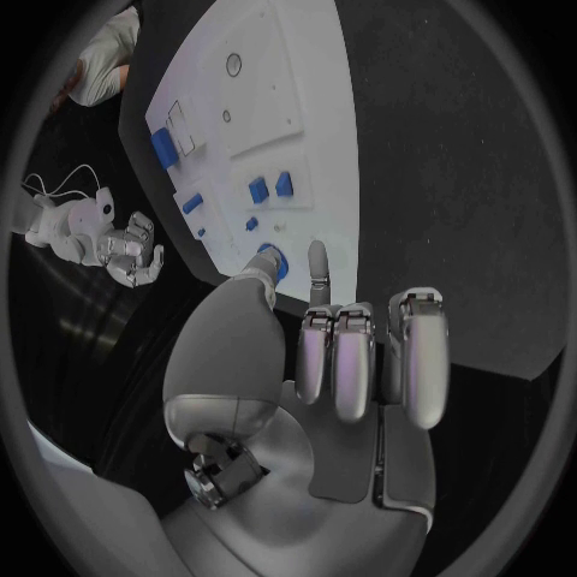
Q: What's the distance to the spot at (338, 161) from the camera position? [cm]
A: 13
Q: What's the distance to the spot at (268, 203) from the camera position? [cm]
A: 19
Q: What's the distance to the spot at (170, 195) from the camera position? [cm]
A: 33
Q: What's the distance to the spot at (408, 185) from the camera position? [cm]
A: 11
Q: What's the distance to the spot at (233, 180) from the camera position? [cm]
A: 19
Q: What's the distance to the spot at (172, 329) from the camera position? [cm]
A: 95
